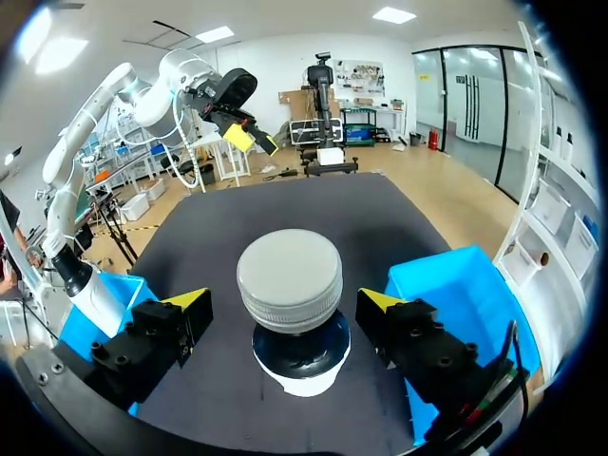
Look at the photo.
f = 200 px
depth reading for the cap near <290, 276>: 6.9 centimeters
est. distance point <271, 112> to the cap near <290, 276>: 414.0 centimeters
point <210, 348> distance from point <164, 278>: 18.6 centimeters
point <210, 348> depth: 21.4 centimeters
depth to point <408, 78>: 306.4 centimeters
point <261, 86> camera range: 325.2 centimeters
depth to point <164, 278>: 32.3 centimeters
